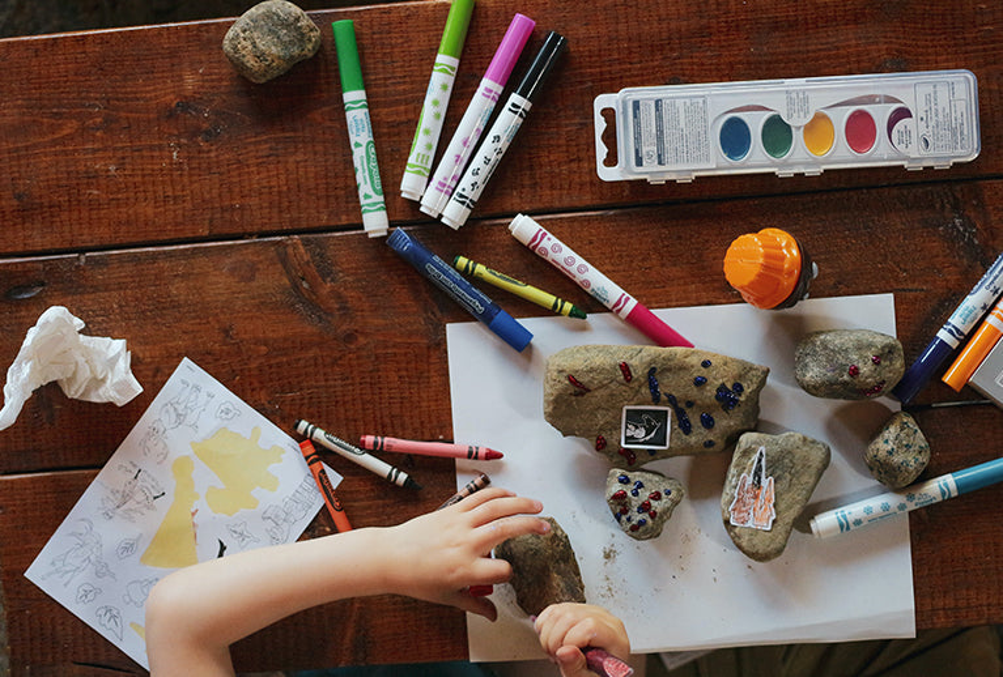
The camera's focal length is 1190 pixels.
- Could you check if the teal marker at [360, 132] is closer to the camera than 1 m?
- yes
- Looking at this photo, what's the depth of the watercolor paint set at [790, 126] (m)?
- 0.722 m from the camera.
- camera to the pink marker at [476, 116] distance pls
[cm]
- 73.1 cm, roughly.
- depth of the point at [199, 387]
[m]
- Maybe 0.748 m.
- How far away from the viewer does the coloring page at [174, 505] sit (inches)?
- The depth is 29.5 in.
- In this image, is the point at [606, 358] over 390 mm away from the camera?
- yes
